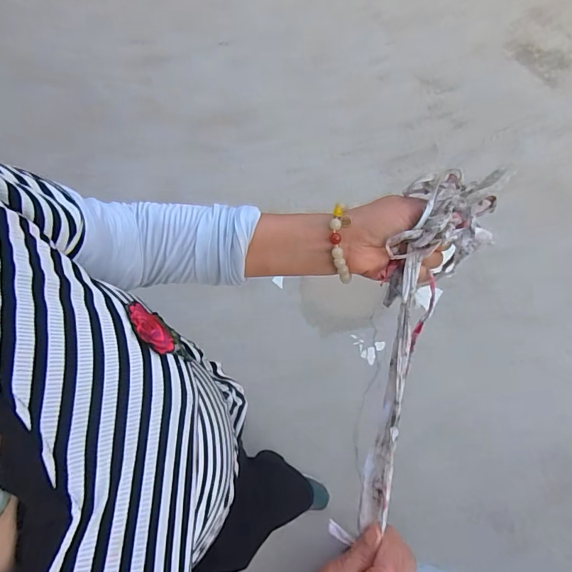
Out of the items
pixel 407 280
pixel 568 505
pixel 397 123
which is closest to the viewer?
pixel 407 280

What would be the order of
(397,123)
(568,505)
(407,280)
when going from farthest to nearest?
1. (397,123)
2. (568,505)
3. (407,280)

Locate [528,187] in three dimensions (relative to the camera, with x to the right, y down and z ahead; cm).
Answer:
(92.3, -37.4, 155.9)

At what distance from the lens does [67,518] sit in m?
0.20

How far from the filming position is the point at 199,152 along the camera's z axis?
1.77m

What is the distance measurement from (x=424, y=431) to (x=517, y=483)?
28.8 cm

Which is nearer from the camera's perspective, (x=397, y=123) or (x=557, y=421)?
(x=557, y=421)

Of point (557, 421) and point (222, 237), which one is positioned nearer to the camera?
point (222, 237)

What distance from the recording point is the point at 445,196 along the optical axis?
339 mm

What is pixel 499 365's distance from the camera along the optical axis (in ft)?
4.32

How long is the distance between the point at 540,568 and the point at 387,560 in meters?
1.13

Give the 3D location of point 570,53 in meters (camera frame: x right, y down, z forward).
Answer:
(1.240, -1.011, 1.781)

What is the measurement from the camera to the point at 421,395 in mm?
1295

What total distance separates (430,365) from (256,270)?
1100 mm

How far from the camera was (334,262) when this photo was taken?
1.173 feet

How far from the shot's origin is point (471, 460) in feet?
4.01

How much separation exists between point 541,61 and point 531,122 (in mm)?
365

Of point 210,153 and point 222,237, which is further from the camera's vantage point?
point 210,153

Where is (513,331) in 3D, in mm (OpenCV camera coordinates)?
(752, 149, 1353)

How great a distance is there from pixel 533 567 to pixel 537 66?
188.8 centimetres

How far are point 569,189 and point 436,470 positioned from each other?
1156mm

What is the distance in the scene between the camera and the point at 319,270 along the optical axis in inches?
14.94

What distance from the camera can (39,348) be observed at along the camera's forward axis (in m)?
0.21
